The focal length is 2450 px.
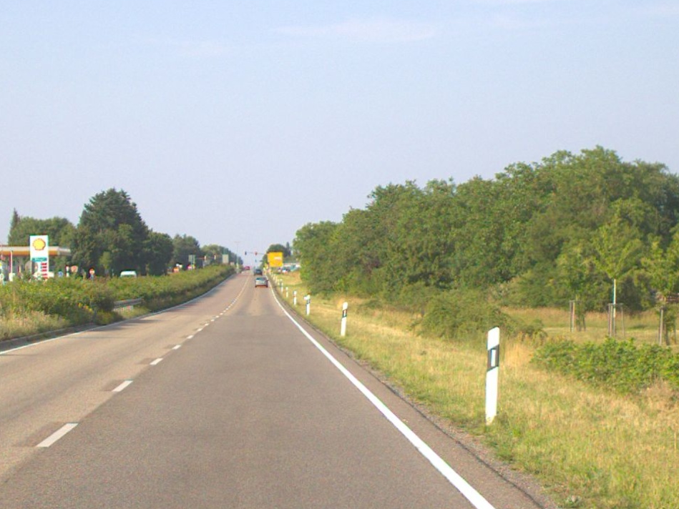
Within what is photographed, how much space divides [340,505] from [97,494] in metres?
2.07

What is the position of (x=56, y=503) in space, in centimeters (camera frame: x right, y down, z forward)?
(-208, 182, 1797)

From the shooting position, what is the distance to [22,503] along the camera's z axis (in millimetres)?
17887

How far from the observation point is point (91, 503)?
18.2 metres

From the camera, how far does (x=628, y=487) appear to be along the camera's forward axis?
19.5m

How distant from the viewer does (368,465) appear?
22.6 meters

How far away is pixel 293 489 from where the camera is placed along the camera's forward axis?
19704 millimetres

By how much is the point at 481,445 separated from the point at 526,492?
6.32 meters

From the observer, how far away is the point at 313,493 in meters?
19.3

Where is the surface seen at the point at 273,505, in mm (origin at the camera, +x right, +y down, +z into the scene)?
(-486, 1844, 18090)

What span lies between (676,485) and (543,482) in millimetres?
1201

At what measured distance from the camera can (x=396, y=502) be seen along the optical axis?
18.6 m

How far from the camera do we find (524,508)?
18115mm

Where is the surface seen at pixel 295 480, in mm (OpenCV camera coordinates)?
(-370, 1885, 20571)

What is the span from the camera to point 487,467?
73.3 ft
